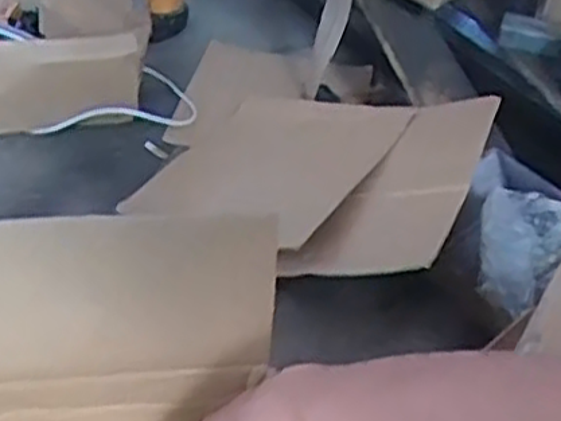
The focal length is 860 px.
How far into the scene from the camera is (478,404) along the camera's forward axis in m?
0.426

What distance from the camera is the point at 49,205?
1065 millimetres

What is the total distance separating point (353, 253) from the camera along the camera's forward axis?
97.3 cm

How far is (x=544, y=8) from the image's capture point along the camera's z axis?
46.00 inches

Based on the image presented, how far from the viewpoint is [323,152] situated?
1.182 metres

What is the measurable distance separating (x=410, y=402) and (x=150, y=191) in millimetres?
684

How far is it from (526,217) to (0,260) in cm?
52.1

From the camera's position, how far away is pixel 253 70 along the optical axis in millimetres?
1331

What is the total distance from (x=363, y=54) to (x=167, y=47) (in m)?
0.318

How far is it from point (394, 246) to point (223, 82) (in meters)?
0.448

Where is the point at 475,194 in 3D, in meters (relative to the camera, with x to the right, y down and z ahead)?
(0.219, -0.018, 0.990)

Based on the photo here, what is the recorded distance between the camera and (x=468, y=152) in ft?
3.485

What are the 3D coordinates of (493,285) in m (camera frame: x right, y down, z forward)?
(0.208, 0.074, 0.863)

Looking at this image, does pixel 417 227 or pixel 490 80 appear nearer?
pixel 417 227

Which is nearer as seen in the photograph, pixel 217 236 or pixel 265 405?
pixel 265 405

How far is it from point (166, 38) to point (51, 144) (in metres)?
0.356

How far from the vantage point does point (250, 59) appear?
139.3cm

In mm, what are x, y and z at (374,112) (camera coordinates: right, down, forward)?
(121, -127, 1120)

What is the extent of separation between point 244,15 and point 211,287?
1154mm

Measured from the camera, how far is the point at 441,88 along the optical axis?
1124 mm

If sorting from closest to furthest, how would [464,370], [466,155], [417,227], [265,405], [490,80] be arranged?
1. [464,370]
2. [265,405]
3. [417,227]
4. [466,155]
5. [490,80]

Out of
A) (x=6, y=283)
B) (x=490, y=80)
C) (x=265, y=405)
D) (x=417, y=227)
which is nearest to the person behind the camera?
(x=265, y=405)
